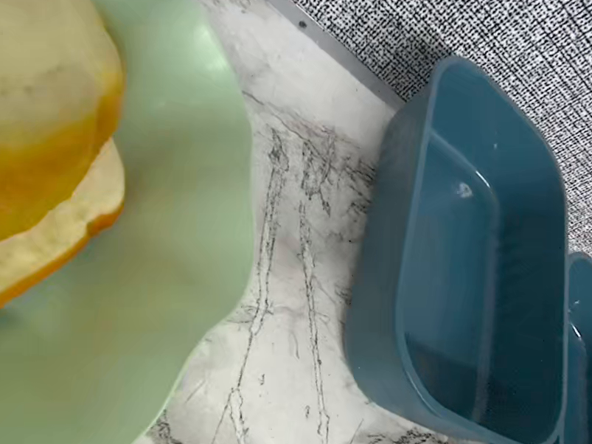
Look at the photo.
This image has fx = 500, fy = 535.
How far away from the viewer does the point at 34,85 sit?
Approximately 6.4 in
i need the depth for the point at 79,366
Approximately 7.6 in
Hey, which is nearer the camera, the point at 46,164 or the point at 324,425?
The point at 46,164
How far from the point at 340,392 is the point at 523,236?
Approximately 8.2 in
